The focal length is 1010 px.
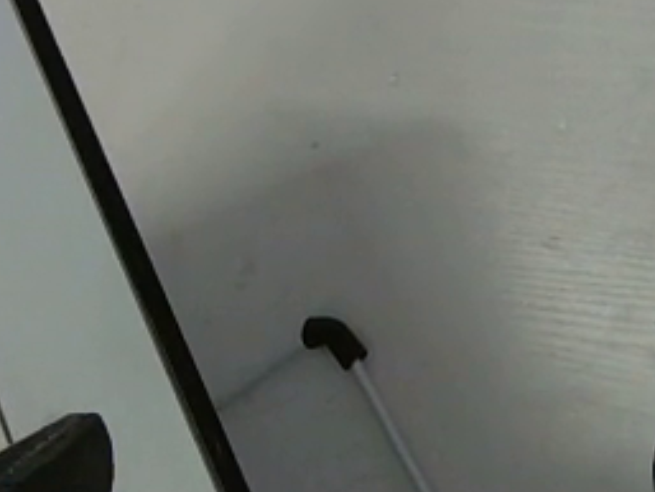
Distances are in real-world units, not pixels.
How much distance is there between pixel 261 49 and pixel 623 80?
14.1 cm

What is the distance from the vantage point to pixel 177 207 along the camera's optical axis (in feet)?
1.328

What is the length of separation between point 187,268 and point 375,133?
9.3cm

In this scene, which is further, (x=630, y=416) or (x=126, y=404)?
(x=630, y=416)

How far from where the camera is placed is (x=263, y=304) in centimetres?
38.0

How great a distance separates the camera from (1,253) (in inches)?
12.87

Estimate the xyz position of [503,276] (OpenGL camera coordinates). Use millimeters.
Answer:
(60, -11, -338)

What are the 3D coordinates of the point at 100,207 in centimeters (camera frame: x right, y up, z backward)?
(-5.1, 0.8, -22.9)

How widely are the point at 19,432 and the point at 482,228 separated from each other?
19.4 cm

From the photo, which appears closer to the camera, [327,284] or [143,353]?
[143,353]

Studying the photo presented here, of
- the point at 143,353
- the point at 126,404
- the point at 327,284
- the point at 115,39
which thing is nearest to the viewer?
the point at 143,353

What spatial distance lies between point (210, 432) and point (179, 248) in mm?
197

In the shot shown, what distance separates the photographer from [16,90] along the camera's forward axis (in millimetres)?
261

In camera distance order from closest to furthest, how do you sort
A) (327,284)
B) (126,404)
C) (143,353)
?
(143,353) < (126,404) < (327,284)

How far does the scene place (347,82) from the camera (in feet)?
1.230

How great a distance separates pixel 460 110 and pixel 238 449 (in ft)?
0.491

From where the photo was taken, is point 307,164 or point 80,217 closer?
point 80,217

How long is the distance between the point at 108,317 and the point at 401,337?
0.134 meters

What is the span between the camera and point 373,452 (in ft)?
1.154

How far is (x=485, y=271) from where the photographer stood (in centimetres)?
34.1

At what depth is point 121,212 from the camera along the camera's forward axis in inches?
9.06

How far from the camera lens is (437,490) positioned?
0.339 m

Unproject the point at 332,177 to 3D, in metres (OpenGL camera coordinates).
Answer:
(0.002, 0.025, -0.373)
